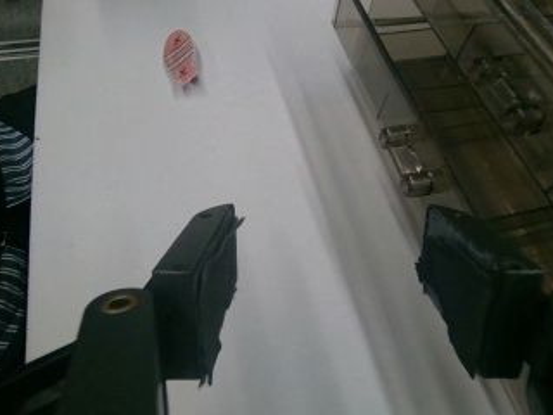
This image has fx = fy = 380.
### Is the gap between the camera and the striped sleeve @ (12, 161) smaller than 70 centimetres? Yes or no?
Yes.

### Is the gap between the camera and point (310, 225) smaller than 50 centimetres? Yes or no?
Yes.

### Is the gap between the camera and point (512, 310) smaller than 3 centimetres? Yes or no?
No.

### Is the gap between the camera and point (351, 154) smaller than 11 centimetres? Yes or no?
No.

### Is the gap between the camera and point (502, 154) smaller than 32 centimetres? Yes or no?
Yes.

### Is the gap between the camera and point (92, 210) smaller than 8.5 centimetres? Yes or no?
No.

